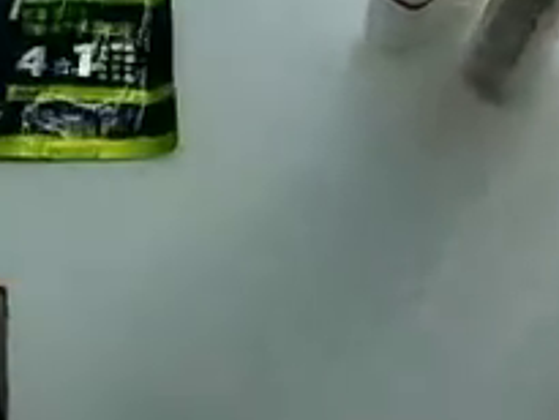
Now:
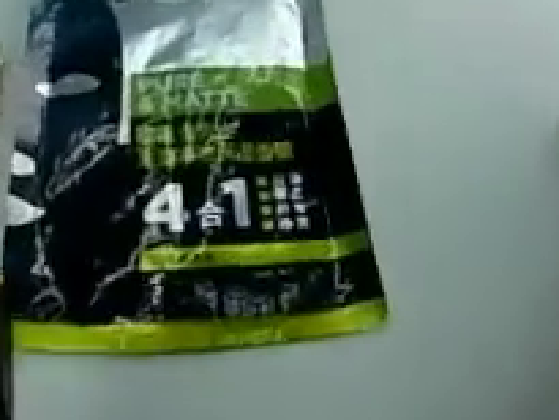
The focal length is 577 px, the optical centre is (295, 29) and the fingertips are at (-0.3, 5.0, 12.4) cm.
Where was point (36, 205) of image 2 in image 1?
out of view
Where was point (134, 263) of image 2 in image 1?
[4, 96]
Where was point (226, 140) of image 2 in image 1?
[83, 19]
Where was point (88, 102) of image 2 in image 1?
out of view
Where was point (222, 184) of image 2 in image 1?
[74, 46]
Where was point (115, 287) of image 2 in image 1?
out of view
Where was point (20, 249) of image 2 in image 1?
out of view
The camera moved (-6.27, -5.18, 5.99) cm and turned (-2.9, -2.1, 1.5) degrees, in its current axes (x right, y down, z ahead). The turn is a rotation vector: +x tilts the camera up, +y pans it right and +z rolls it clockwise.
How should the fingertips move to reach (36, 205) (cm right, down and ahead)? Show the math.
In image 1: out of view, so can't triangulate
Estimated depth ≈ 16.9 cm
Right of the camera ≈ -8.5 cm
Down from the camera ≈ 5.8 cm
From the fingertips = (right, down, depth) − fingertips = (-8.5, 5.8, 16.9) − (-0.3, 5.0, 12.4) = (-8.2, 0.8, 4.5) cm
Is that point where the fingertips would close? no
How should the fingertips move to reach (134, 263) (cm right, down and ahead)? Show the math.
In image 1: (4, 96)
Lens distortion: large, but it has little effect on this depth
Without the rotation = (4, 96) rotated by (2.9, 2.1, -1.5) degrees = (33, 73)
Parallax in y = 73 − 263 = -190 px
Pixels from centre = 73 − 29 = 44 px
Depth = (focal length × move down − pixels from centre × move ahead) / parallax = (577 × (-5.18) − 44 × 5.99) / (-190) = (-2988.86 − 263.56) / (-190) = -3252.42 / (-190) = 17.1 cm
Right of the camera ≈ -5.2 cm
Down from the camera ≈ 7.6 cm
From the fingertips = (right, down, depth) − fingertips = (-5.2, 7.6, 17.1) − (-0.3, 5.0, 12.4) = (-4.9, 2.6, 4.7) cm
Is that point where the fingertips would close? no
